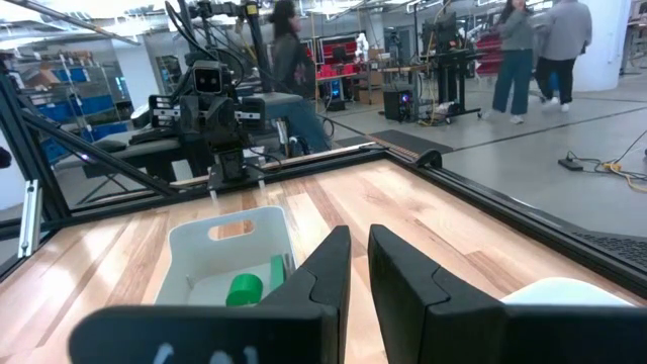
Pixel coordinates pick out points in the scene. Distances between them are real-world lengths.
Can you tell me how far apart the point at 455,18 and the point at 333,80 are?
184.1cm

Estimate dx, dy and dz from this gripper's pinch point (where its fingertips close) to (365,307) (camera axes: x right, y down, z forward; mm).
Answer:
(29, 110, 227)

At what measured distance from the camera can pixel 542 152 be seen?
314.9 cm

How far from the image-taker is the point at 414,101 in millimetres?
4812

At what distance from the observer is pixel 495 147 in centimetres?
346.9

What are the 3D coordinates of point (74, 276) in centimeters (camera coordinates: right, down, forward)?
(-37.5, 13.8, 47.8)

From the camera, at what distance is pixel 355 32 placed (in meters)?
4.593

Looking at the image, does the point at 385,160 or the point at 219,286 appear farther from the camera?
the point at 385,160

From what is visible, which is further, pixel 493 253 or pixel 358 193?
pixel 358 193

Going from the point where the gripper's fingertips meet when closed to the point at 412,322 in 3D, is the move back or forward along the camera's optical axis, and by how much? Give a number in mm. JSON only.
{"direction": "back", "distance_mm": 43}

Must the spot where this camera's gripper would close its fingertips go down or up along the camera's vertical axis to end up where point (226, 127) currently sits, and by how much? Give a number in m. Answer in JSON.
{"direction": "up", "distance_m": 0.110}

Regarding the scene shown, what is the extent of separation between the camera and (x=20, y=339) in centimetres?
36.4

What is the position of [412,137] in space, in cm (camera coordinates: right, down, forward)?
(111.6, -60.5, 424.9)

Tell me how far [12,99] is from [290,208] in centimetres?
53.3

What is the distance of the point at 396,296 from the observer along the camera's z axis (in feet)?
0.250

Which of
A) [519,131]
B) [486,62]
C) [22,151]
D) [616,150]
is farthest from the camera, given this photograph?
[486,62]

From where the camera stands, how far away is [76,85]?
4039 mm

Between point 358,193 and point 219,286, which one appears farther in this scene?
point 358,193

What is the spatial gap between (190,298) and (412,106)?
4866mm

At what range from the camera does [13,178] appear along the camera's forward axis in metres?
3.142

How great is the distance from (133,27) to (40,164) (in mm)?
4376

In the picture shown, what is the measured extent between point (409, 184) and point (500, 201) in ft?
0.601

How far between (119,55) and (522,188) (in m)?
4.773

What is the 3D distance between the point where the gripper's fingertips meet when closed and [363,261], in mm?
321

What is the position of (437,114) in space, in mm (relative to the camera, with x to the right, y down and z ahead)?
(1599, -999, 4737)

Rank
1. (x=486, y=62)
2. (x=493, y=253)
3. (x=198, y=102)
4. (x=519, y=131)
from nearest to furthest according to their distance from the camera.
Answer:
(x=493, y=253)
(x=198, y=102)
(x=519, y=131)
(x=486, y=62)

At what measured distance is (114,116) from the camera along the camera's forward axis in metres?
4.253
